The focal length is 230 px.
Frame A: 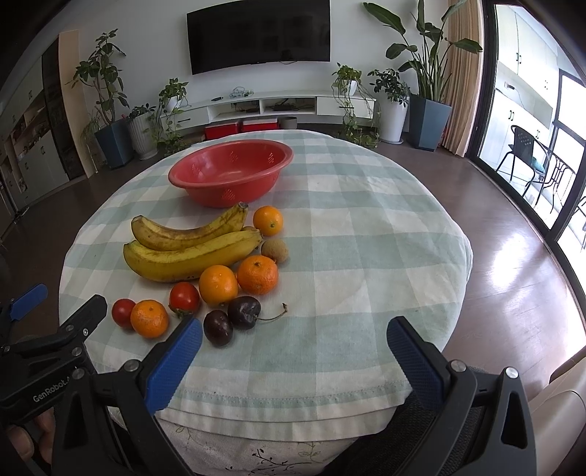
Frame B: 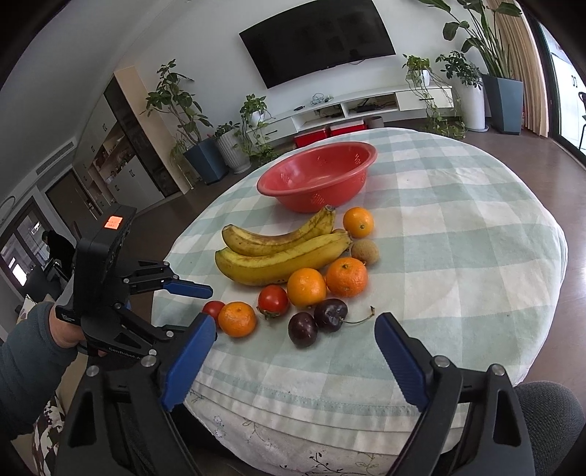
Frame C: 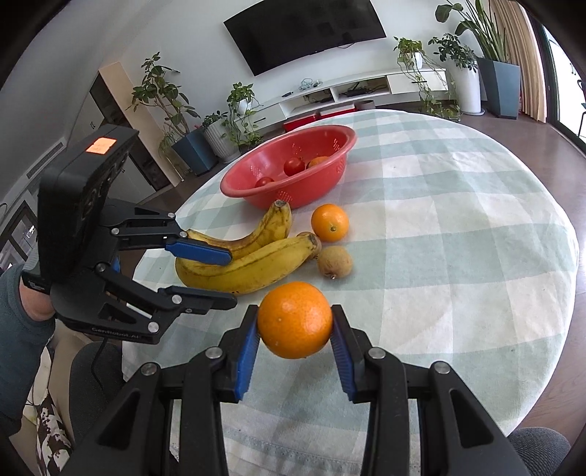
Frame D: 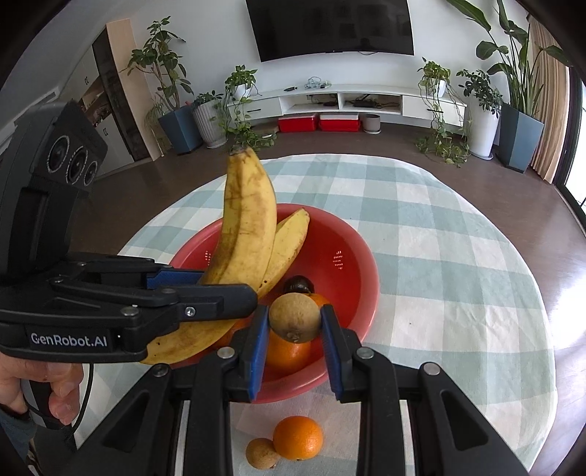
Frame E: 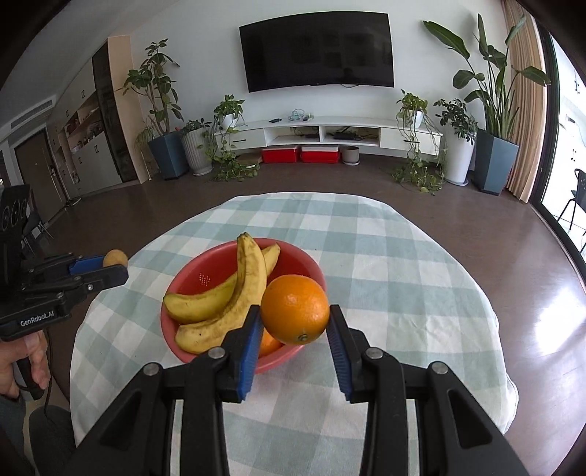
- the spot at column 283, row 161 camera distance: 202 cm
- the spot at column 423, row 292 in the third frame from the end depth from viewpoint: 14 cm
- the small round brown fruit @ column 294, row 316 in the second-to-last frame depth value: 11 cm
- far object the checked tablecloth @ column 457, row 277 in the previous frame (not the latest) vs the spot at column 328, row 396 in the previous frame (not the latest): the checked tablecloth @ column 457, row 277 in the previous frame (not the latest)
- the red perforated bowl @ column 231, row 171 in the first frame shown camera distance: 39 cm
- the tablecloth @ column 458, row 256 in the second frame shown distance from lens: 18 cm
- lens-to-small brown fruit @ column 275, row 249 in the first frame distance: 23 cm
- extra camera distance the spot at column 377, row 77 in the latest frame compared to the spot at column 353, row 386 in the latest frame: 131 cm
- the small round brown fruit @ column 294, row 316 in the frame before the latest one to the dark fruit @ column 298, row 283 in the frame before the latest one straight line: 10 cm
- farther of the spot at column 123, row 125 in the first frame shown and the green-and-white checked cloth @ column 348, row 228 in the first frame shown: the spot at column 123, row 125 in the first frame shown
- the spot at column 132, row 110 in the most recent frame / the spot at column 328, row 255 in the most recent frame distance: 323 cm
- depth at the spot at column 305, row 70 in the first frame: 163 cm
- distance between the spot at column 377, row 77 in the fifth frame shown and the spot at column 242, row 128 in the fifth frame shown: 131 cm
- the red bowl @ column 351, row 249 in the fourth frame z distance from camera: 19 cm
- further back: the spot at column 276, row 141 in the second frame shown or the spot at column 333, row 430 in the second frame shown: the spot at column 276, row 141 in the second frame shown
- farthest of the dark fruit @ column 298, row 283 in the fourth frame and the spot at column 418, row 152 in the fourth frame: the spot at column 418, row 152 in the fourth frame
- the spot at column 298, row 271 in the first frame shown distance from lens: 23 cm
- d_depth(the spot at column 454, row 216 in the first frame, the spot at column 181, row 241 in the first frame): 88 cm
